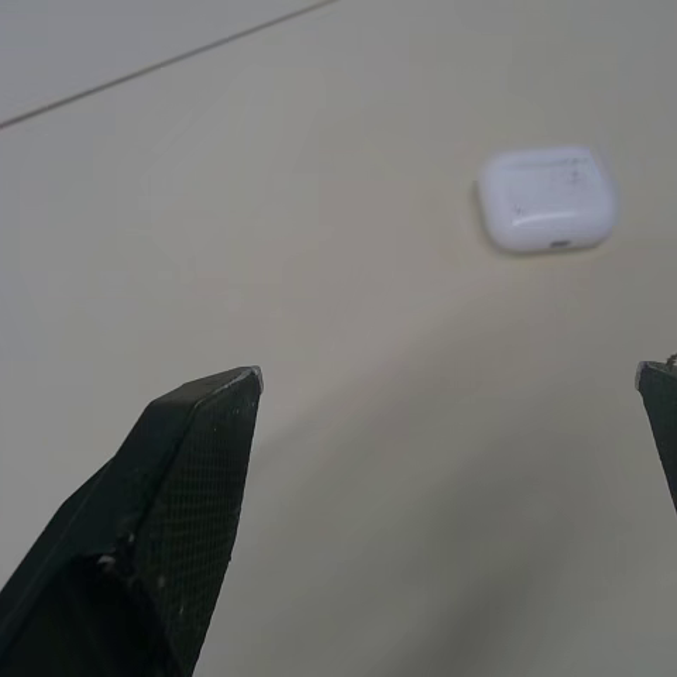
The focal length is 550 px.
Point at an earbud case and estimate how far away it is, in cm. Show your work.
Pixel: (547, 199)
Opposite edges: (480, 206), (613, 192)
Size in pixels = sqrt((613 - 480)**2 + (206 - 192)**2) = 134 px
Real size ~ 4.8 cm
Depth = focal length * real size / size in pixels = 550 * 4.8 / 134 = 19.7 cm
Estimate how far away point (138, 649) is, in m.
0.061
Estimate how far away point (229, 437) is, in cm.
8.3
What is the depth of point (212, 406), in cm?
7.8
